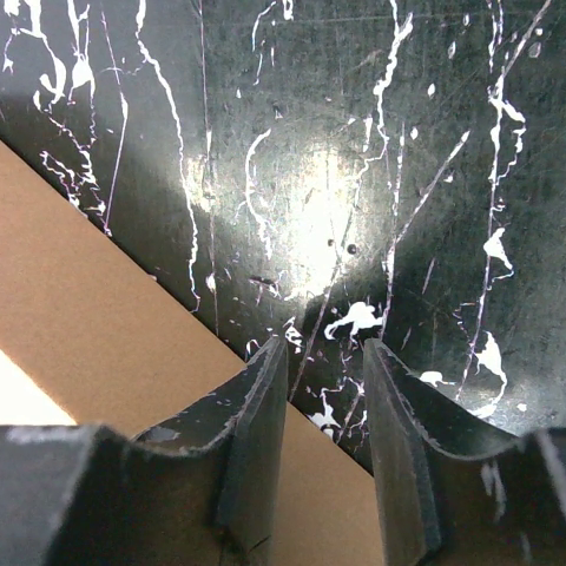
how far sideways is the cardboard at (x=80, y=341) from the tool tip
left by 7.0 centimetres
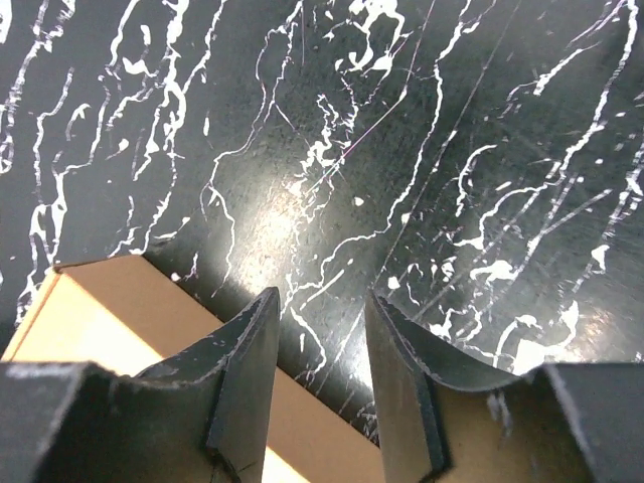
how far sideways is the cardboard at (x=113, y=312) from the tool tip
left by 10.2 centimetres
